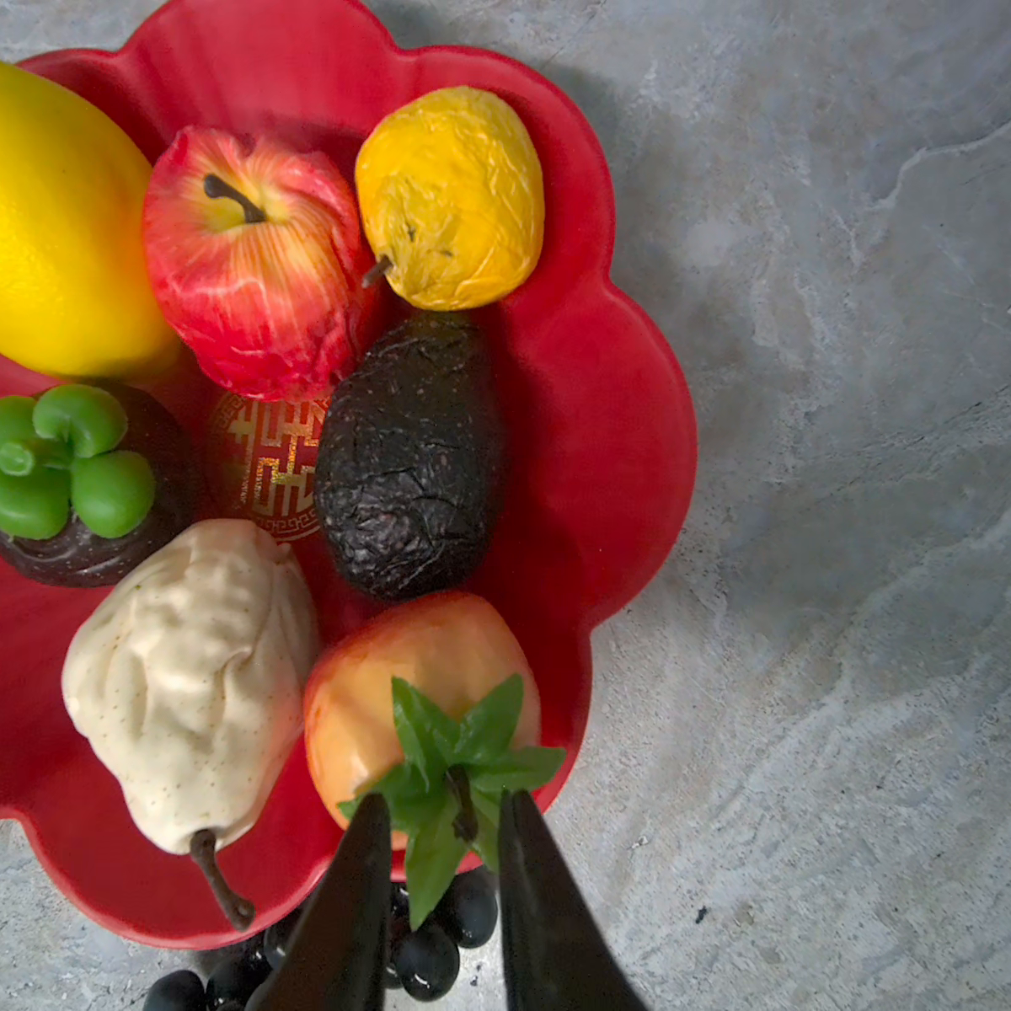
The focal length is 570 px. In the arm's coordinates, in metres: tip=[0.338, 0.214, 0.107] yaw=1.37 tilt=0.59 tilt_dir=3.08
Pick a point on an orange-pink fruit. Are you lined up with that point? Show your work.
Orange-pink fruit: at (416, 666)
Spot straight below the gripper: (445, 785)
Offset right in the picture ≈ -0.007 m
Offset up in the picture ≈ 0.020 m
Picture right, in the arm's axes = (cos(yaw), sin(yaw)) = (cos(1.37), sin(1.37)) = (0.199, 0.980)
Picture up, in the arm's axes = (-sin(yaw), cos(yaw)) = (-0.980, 0.199)
Move = offset right · picture right + offset up · picture up = -0.007 · (0.199, 0.980) + 0.020 · (-0.980, 0.199) = (-0.021, -0.003) m
Target = tip + move = (0.338, 0.214) + (-0.021, -0.003) = (0.317, 0.211) m
Length of the move = √((-0.021)² + (-0.003)²) = 0.021 m
Lined up (within 0.02 m)? 0.021 ≥ 0.02, so no
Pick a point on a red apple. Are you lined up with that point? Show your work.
Red apple: at (249, 262)
Spot straight below the gripper: (445, 785)
Offset right in the picture ≈ -0.049 m
Offset up in the picture ≈ 0.109 m
Picture right, in the arm's axes = (cos(yaw), sin(yaw)) = (cos(1.37), sin(1.37)) = (0.199, 0.980)
Picture up, in the arm's axes = (-sin(yaw), cos(yaw)) = (-0.980, 0.199)
Move = offset right · picture right + offset up · picture up = -0.049 · (0.199, 0.980) + 0.109 · (-0.980, 0.199) = (-0.117, -0.026) m
Target = tip + move = (0.338, 0.214) + (-0.117, -0.026) = (0.221, 0.188) m
Length of the move = √((-0.117)² + (-0.026)²) = 0.120 m
Lined up (within 0.02 m)? 0.120 ≥ 0.02, so no
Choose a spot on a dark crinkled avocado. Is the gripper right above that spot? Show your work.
Dark crinkled avocado: at (408, 464)
Spot straight below the gripper: (445, 785)
Offset right in the picture ≈ -0.012 m
Offset up in the picture ≈ 0.064 m
Picture right, in the arm's axes = (cos(yaw), sin(yaw)) = (cos(1.37), sin(1.37)) = (0.199, 0.980)
Picture up, in the arm's axes = (-sin(yaw), cos(yaw)) = (-0.980, 0.199)
Move = offset right · picture right + offset up · picture up = -0.012 · (0.199, 0.980) + 0.064 · (-0.980, 0.199) = (-0.065, 0.001) m
Target = tip + move = (0.338, 0.214) + (-0.065, 0.001) = (0.273, 0.215) m
Length of the move = √((-0.065)² + 0.001²) = 0.065 m
Lined up (within 0.02 m)? 0.065 ≥ 0.02, so no
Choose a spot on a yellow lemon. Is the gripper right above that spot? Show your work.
Yellow lemon: at (13, 209)
Spot straight below the gripper: (445, 785)
Offset right in the picture ≈ -0.109 m
Offset up in the picture ≈ 0.124 m
Picture right, in the arm's axes = (cos(yaw), sin(yaw)) = (cos(1.37), sin(1.37)) = (0.199, 0.980)
Picture up, in the arm's axes = (-sin(yaw), cos(yaw)) = (-0.980, 0.199)
Move = offset right · picture right + offset up · picture up = -0.109 · (0.199, 0.980) + 0.124 · (-0.980, 0.199) = (-0.143, -0.082) m
Target = tip + move = (0.338, 0.214) + (-0.143, -0.082) = (0.195, 0.132) m
Length of the move = √((-0.143)² + (-0.082)²) = 0.165 m
Lined up (within 0.02 m)? 0.165 ≥ 0.02, so no
